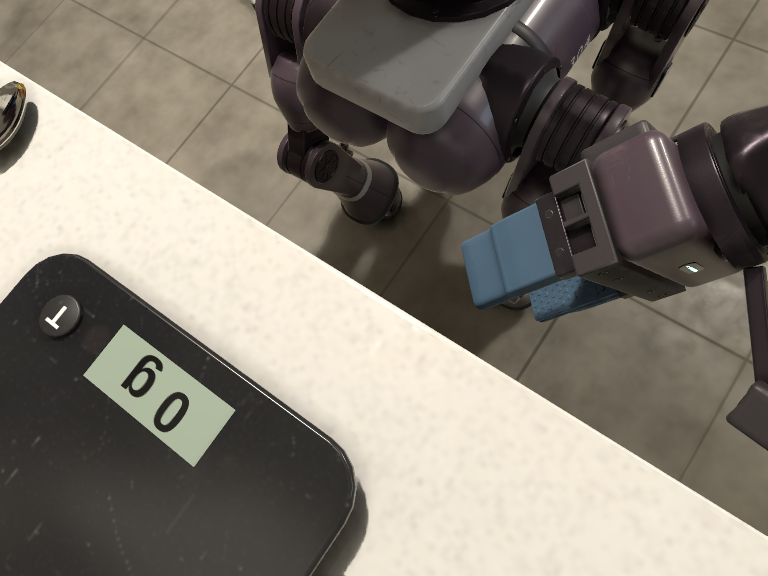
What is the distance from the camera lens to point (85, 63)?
157.7 cm

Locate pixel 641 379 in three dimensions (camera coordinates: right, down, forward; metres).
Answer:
(0.451, 0.160, 1.094)

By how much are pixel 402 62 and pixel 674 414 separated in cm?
76.9

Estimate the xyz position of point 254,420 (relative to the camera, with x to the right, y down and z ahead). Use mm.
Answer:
(-46, 47, 222)

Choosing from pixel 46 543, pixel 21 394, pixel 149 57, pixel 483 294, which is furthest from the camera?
pixel 149 57

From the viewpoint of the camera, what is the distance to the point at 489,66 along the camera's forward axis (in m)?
0.69

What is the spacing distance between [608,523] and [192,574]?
0.14 meters

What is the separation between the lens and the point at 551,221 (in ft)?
0.98

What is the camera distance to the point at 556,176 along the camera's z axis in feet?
0.97

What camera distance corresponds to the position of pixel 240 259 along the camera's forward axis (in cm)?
26.6

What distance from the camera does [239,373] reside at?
0.23m

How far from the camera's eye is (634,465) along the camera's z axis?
213 mm

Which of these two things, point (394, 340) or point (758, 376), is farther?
point (758, 376)

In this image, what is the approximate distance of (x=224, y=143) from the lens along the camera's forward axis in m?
1.42

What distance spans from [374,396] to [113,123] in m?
1.48

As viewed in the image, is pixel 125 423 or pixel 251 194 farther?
pixel 251 194

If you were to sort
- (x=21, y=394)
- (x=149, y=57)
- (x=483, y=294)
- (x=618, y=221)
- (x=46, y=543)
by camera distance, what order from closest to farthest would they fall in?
1. (x=46, y=543)
2. (x=21, y=394)
3. (x=618, y=221)
4. (x=483, y=294)
5. (x=149, y=57)

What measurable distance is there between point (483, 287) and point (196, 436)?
0.17 meters

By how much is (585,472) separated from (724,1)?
1.46m

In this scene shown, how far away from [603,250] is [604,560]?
0.13 m

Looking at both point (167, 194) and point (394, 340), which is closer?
point (394, 340)

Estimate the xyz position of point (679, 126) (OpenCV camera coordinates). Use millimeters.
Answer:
(590, -322, 1245)

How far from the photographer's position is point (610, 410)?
1085 millimetres
